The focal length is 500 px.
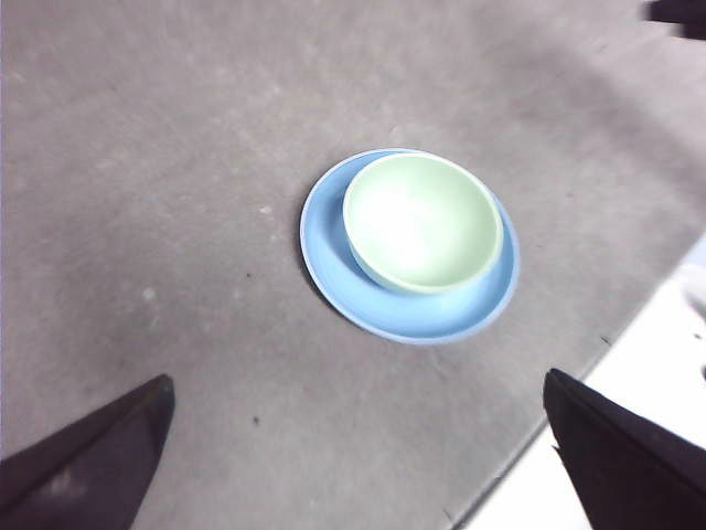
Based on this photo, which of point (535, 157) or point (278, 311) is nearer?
point (278, 311)

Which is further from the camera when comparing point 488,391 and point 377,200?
point 377,200

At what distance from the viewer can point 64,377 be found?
14.52 inches

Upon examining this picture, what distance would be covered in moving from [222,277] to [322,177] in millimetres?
145

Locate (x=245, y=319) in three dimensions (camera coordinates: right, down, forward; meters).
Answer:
(-0.095, 0.044, 0.411)

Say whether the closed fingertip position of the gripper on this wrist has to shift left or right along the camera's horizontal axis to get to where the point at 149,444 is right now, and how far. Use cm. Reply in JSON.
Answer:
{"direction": "left", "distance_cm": 4.7}

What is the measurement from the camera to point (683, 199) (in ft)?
1.86

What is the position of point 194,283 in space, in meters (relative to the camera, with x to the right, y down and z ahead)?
(-0.139, 0.015, 0.419)

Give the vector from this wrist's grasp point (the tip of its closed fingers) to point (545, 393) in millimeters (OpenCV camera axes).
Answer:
(44, 2, 1)

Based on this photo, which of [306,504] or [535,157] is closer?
[306,504]

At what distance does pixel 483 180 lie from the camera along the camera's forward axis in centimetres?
53.2

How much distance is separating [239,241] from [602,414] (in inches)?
15.14

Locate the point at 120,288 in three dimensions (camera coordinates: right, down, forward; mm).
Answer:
(-194, 19, 406)

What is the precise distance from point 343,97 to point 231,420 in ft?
1.16

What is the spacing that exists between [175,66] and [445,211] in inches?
12.53

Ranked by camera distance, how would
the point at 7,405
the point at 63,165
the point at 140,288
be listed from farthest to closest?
1. the point at 63,165
2. the point at 140,288
3. the point at 7,405

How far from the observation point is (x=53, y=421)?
13.96 inches

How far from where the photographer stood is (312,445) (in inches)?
14.84

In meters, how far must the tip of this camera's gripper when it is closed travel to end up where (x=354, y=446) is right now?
0.28

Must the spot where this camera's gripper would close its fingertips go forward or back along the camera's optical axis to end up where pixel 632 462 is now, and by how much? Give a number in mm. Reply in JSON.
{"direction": "back", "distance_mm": 36}

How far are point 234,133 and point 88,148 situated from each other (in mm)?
132

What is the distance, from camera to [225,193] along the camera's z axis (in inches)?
18.32

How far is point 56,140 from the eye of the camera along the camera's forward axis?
46.0 cm

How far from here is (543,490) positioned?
396 millimetres

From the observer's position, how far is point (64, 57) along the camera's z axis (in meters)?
0.51

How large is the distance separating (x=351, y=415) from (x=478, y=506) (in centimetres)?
11.7

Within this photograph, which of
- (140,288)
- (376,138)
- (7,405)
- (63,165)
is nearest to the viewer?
(7,405)
